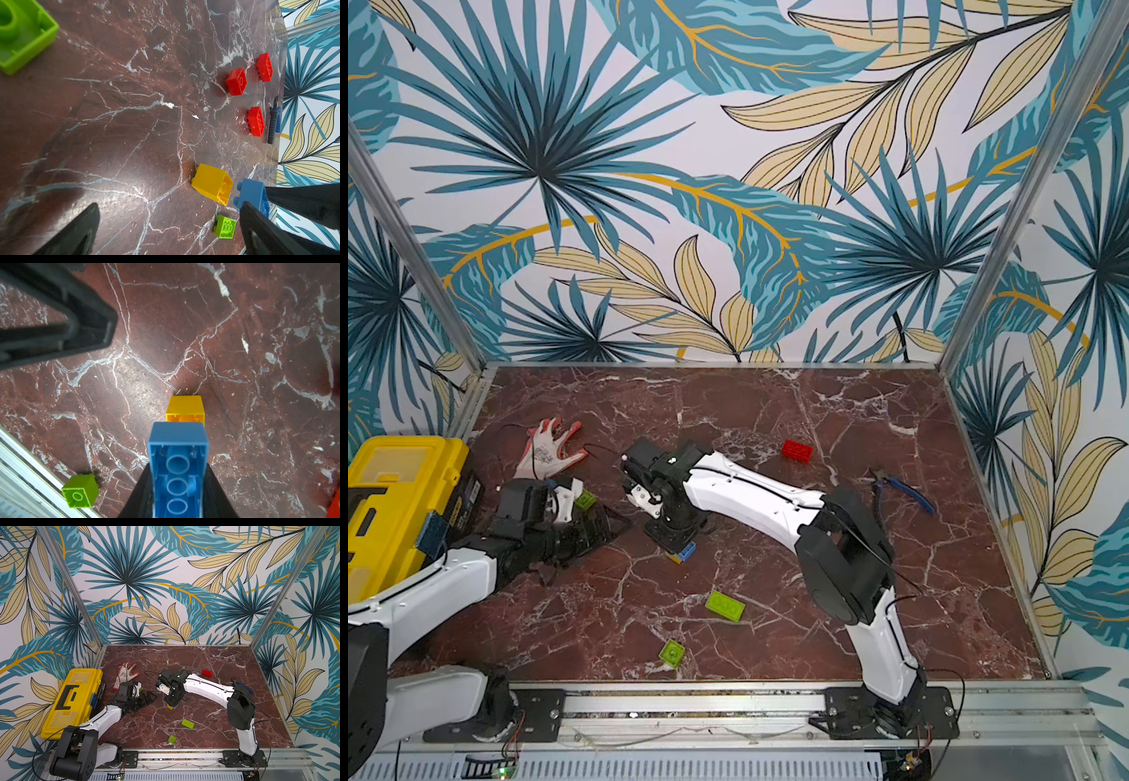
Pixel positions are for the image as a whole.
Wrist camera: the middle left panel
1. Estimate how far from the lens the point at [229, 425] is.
The camera is 16.1 centimetres from the point at [229, 425].
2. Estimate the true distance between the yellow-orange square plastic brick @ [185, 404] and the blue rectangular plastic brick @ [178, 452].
I'd say 5.9 centimetres.
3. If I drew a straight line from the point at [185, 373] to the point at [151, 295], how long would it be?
My estimate is 7.5 centimetres.
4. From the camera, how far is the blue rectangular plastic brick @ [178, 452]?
Roughly 7.8 centimetres from the viewpoint.
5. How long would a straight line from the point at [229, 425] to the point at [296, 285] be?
They're about 13.5 centimetres apart.
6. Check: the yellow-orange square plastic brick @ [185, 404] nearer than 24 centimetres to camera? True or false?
True.
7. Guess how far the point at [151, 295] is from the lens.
Looks like 13.1 centimetres.
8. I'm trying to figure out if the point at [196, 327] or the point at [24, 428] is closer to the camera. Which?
The point at [196, 327].
